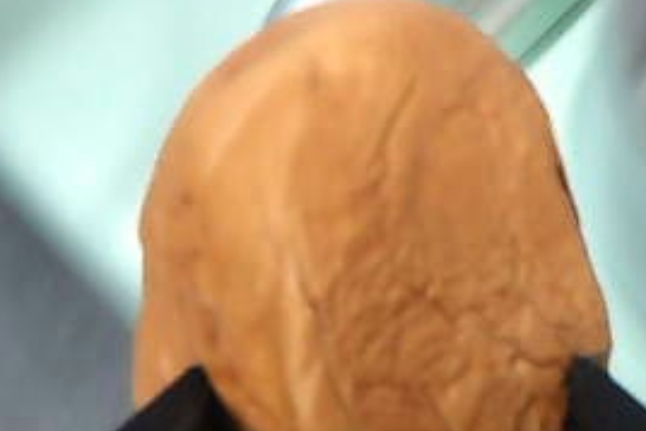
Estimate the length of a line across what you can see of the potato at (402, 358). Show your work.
Real span ≈ 4.9 cm
Endpoints: (136, 358), (574, 358)
Apparent span = 574 - 136 = 438 px
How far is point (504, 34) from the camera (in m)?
0.31
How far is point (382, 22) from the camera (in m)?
0.12
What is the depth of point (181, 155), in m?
0.12
